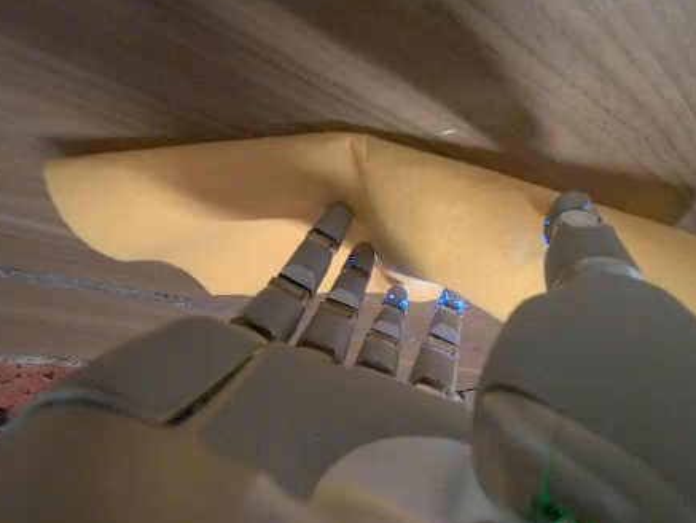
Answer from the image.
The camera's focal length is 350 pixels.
The felt sheet at (206,200) closer than 80 mm to the lens?
no
How far is the surface at (101,270) to the felt sheet at (206,200), in mm?
about 123 mm
What's the camera's distance to the surface at (34,294), in mm?
about 259 mm
Where along the depth axis is the surface at (629,26), counting from the camera, in mm?
about 92 mm
